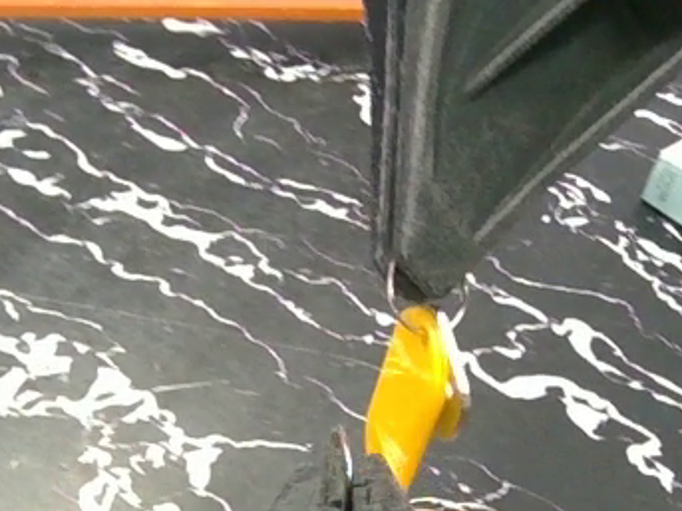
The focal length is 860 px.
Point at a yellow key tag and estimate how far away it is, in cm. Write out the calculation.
Pixel: (422, 396)
Edges: (376, 383), (462, 413)
Size in the image = √((462 - 376)² + (413 - 383)²) = 91 px
Physical size ≈ 1.8 cm
Depth = focal length · physical size / size in the image = 860 · 1.8 / 91 = 17.0 cm
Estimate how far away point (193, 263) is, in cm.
39.6
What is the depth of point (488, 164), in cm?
15.7
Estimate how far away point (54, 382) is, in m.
0.34
